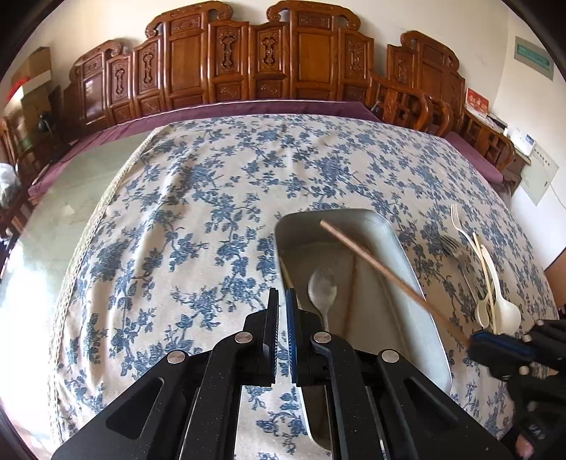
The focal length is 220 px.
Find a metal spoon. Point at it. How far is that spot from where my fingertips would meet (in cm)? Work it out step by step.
Where the fingertips would meet: at (282, 297), depth ≈ 13.1 cm
Metal spoon: at (321, 288), depth ≈ 21.2 cm
Forward = object depth − fingertip depth = 21.2 − 13.1 = 8.1 cm
Right of the fingertips ≈ 3.9 cm
Down from the fingertips ≈ 1.3 cm
Distance = √(forward² + right² + down²) = √(8.1² + 3.9² + 1.3²) = 9.1 cm
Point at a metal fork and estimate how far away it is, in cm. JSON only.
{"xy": [451, 246], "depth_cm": 26.0}
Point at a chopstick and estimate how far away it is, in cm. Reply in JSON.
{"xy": [449, 326], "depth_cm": 18.3}
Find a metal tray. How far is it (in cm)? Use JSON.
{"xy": [372, 313], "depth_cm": 20.3}
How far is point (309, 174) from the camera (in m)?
0.346
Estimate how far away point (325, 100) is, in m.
1.017
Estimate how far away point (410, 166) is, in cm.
40.0
